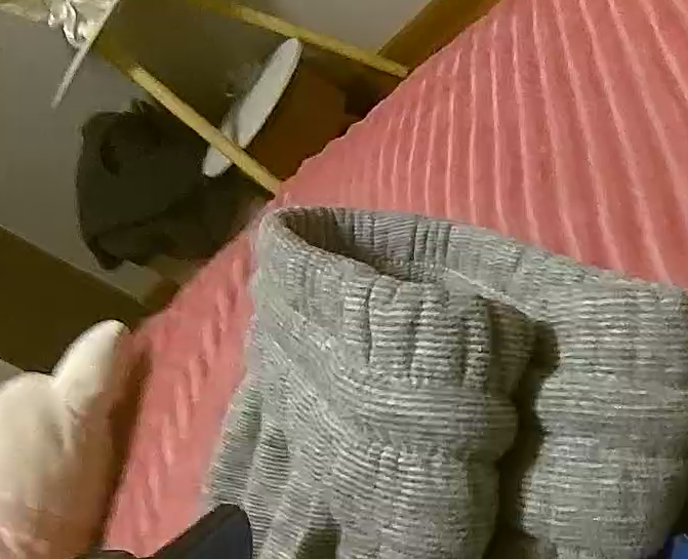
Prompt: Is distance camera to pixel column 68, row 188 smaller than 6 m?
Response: yes

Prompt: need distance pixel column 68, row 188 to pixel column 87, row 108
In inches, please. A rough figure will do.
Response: 16 in

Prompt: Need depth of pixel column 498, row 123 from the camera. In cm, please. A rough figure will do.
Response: 35 cm

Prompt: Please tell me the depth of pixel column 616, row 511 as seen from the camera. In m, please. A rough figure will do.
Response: 0.11 m

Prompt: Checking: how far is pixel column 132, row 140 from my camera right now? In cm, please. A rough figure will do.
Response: 198 cm

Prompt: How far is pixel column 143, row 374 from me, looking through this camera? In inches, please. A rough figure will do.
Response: 26 in

